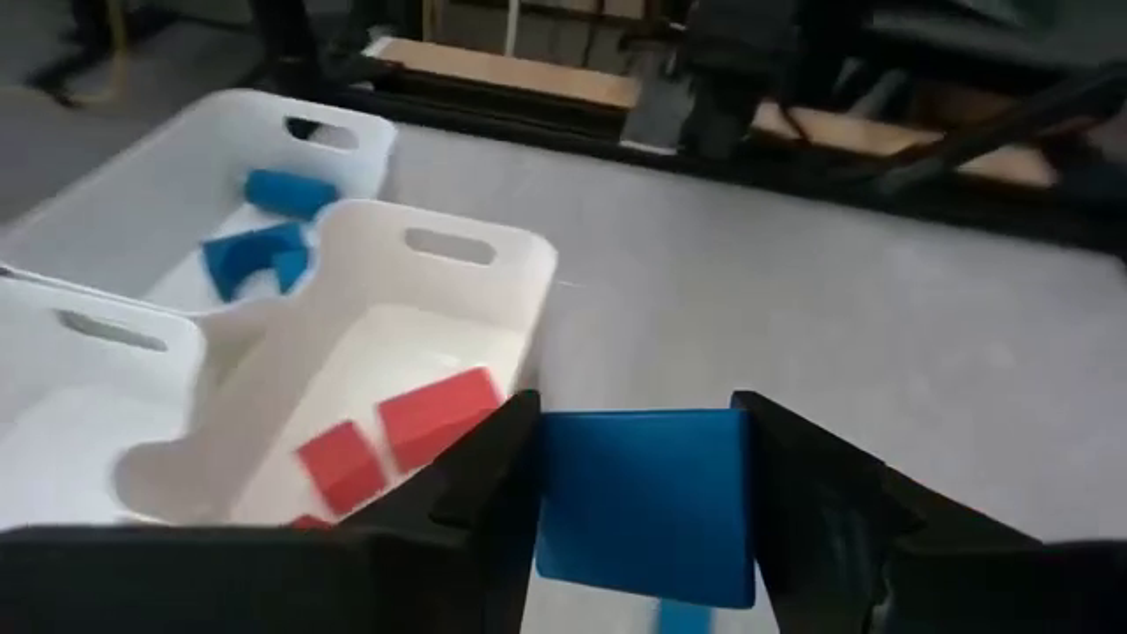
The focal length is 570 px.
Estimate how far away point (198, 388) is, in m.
0.25
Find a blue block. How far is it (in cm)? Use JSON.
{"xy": [643, 504], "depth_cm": 9.3}
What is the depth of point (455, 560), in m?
0.06
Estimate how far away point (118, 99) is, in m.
2.15
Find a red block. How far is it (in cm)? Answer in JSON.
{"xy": [338, 457], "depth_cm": 27.2}
